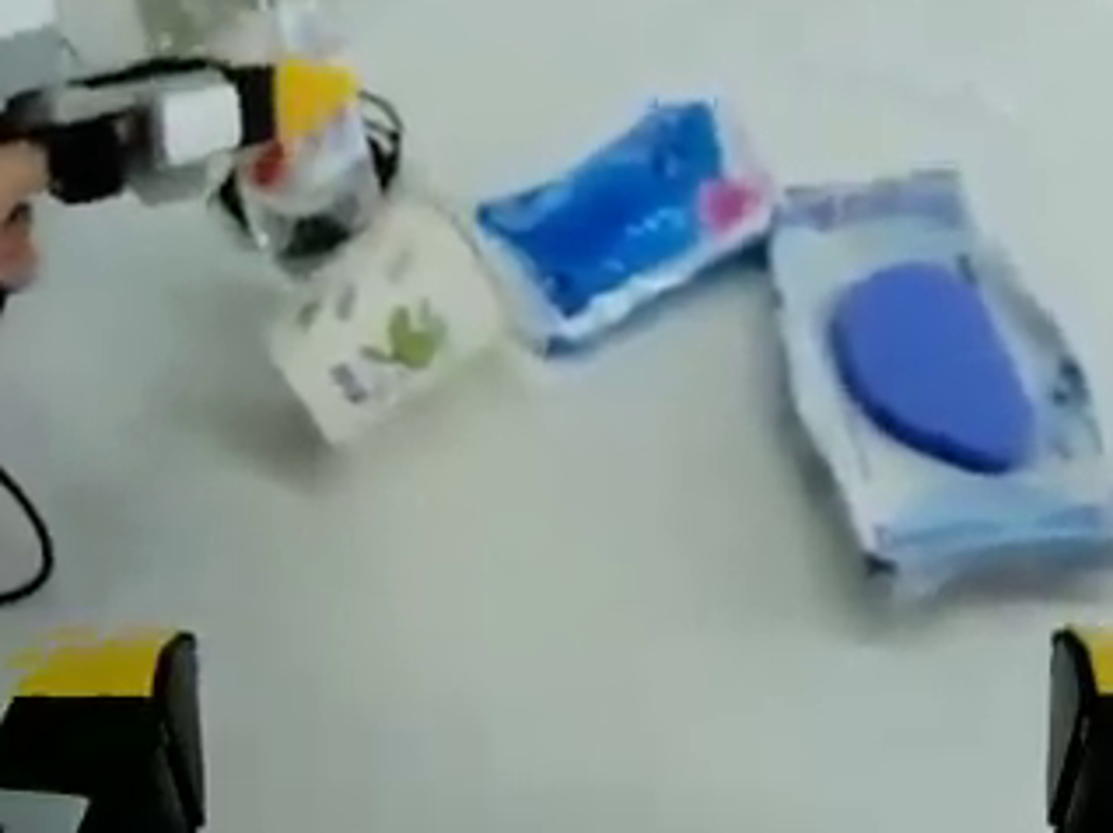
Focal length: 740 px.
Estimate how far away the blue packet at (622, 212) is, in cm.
33.0
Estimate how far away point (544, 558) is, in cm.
22.5
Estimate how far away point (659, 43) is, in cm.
54.0
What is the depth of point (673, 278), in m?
0.31
